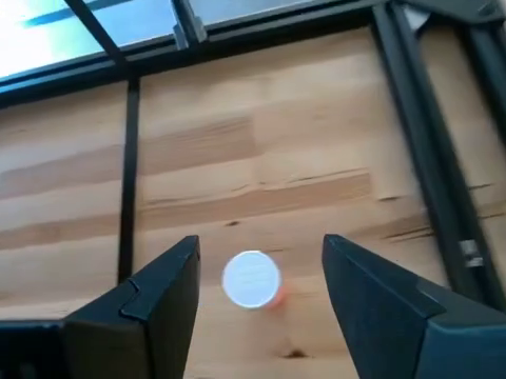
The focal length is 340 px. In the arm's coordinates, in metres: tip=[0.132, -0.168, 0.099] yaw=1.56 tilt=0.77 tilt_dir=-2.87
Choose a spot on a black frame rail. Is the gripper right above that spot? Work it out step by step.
Black frame rail: at (313, 19)
Where the gripper would land: (300, 286)
Offset right in the picture ≈ 0.026 m
Offset up in the picture ≈ 0.204 m
Picture right, in the arm's axes = (cos(yaw), sin(yaw)) = (cos(1.56), sin(1.56)) = (0.011, 1.000)
Picture up, in the arm's axes = (-sin(yaw), cos(yaw)) = (-1.000, 0.011)
Move = offset right × picture right + offset up × picture up = 0.026 × (0.011, 1.000) + 0.204 × (-1.000, 0.011) = (-0.204, 0.028) m
Goal = tip + move = (0.132, -0.168) + (-0.204, 0.028) = (-0.072, -0.140) m
Distance to move = √((-0.204)² + 0.028²) = 0.206 m
Lined up (within 0.02 m)? 0.206 ≥ 0.02, so no
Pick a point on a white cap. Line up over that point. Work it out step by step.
White cap: at (247, 294)
Where the gripper would land: (300, 286)
Offset right in the picture ≈ -0.019 m
Offset up in the picture ≈ -0.009 m
Picture right, in the arm's axes = (cos(yaw), sin(yaw)) = (cos(1.56), sin(1.56)) = (0.011, 1.000)
Picture up, in the arm's axes = (-sin(yaw), cos(yaw)) = (-1.000, 0.011)
Move = offset right × picture right + offset up × picture up = -0.019 × (0.011, 1.000) + (-0.009) × (-1.000, 0.011) = (0.009, -0.019) m
Goal = tip + move = (0.132, -0.168) + (0.009, -0.019) = (0.141, -0.187) m
Distance to move = √(0.009² + (-0.019)²) = 0.021 m
Lined up already (within 0.02 m)? 0.021 ≥ 0.02, so no
